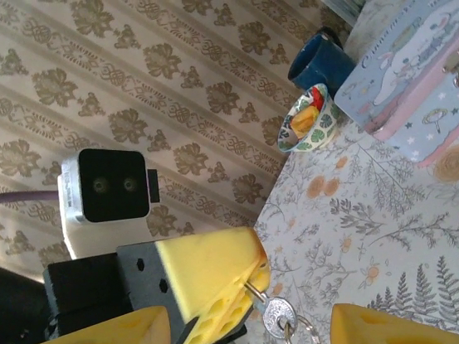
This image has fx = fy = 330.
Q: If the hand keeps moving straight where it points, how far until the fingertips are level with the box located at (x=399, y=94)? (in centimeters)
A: around 23.8 centimeters
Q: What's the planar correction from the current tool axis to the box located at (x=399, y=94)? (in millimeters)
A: right by 141 millimeters / up by 33 millimeters
